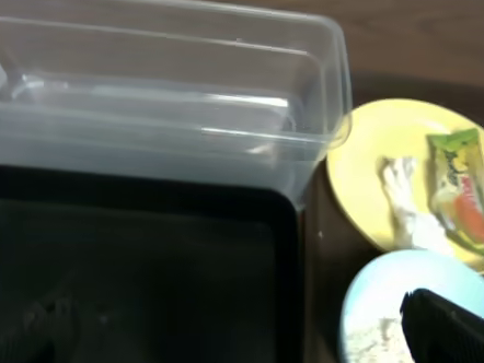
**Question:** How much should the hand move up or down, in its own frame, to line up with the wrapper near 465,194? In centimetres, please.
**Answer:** 7.5 down

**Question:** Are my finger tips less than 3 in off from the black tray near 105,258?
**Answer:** No.

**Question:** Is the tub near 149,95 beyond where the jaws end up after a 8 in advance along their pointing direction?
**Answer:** Yes.

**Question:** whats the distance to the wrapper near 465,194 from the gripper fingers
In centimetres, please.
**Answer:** 30.0

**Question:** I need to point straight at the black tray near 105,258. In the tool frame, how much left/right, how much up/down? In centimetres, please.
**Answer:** 10.3 to the left; 10.1 down

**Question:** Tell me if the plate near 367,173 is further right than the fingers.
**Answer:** Yes.

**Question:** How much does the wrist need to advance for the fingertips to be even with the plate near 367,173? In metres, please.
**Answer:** 0.234

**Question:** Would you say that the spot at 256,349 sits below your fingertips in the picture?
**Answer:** Yes.

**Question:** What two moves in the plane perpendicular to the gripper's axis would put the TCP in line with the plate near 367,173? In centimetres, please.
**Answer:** 12.1 to the right; 6.6 down

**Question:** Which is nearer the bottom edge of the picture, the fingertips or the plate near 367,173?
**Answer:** The fingertips.

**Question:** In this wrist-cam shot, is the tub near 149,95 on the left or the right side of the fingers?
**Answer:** left

